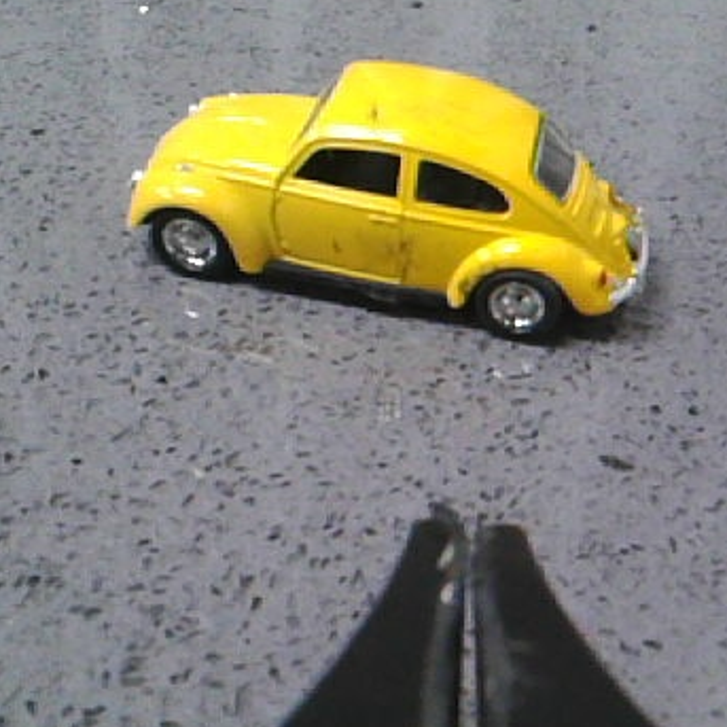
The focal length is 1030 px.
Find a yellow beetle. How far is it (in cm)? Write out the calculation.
Location: (416, 179)
Edge pixels: (162, 142), (645, 236)
Size in pixels = sqrt((645 - 162)**2 + (236 - 142)**2) = 492 px
Actual size ~ 10.4 cm
Depth = focal length * actual size / size in pixels = 1030 * 10.4 / 492 = 21.8 cm
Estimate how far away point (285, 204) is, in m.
0.206
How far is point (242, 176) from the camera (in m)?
0.206
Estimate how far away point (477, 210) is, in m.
0.203
